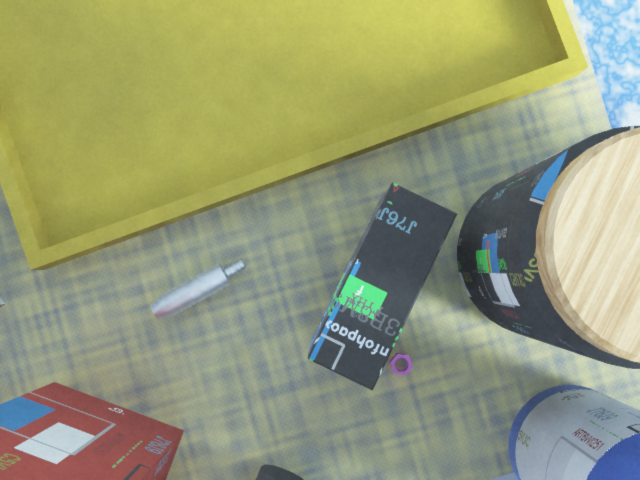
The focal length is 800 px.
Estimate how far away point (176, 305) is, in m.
0.382
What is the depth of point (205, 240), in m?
0.395
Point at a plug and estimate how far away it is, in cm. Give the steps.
Pixel: (195, 289)
Opposite edges: (153, 313), (244, 263)
Apparent size = sqrt((244 - 153)^2 + (313 - 263)^2) = 104 px
True size ≈ 5.0 cm
Depth = focal length * true size / apparent size = 800 * 5.0 / 104 = 38.5 cm
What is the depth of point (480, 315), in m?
0.392
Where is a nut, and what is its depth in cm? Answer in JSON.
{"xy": [401, 371], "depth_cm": 38.7}
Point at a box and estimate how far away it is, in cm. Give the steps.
Pixel: (380, 285)
Opposite edges: (338, 373), (422, 197)
Apparent size = sqrt((422 - 338)^2 + (373 - 197)^2) = 195 px
True size ≈ 7.8 cm
Depth = focal length * true size / apparent size = 800 * 7.8 / 195 = 32.0 cm
